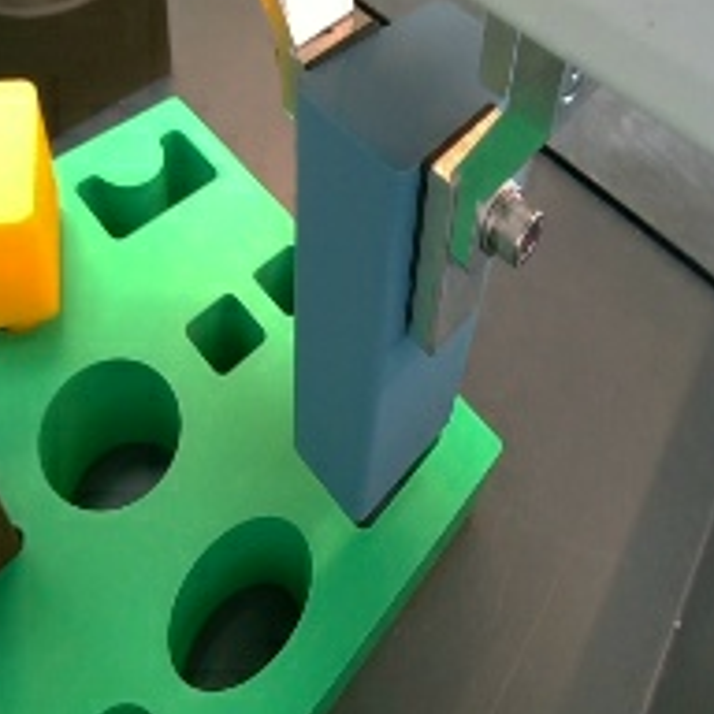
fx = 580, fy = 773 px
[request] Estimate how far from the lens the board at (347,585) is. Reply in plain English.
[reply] The board at (347,585) has a depth from the camera of 0.210 m.
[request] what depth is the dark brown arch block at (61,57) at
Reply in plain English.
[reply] The dark brown arch block at (61,57) sits 0.348 m from the camera.
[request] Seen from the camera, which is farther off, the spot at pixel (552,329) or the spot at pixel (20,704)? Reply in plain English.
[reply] Between the spot at pixel (552,329) and the spot at pixel (20,704), the object deeper in the scene is the spot at pixel (552,329).
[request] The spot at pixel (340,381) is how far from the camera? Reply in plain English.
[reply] The z-distance from the camera to the spot at pixel (340,381) is 0.154 m.
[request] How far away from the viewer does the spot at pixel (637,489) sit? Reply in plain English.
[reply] From where the picture was taken, the spot at pixel (637,489) is about 0.311 m away.
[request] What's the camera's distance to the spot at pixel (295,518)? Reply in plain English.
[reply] The estimated depth of the spot at pixel (295,518) from the camera is 0.218 m.
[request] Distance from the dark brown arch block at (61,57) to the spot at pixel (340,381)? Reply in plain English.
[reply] In the real scene, the spot at pixel (340,381) and the dark brown arch block at (61,57) are separated by 0.296 m, point to point.
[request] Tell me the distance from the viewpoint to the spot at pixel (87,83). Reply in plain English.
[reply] In this image, the depth of the spot at pixel (87,83) is roughly 0.370 m.
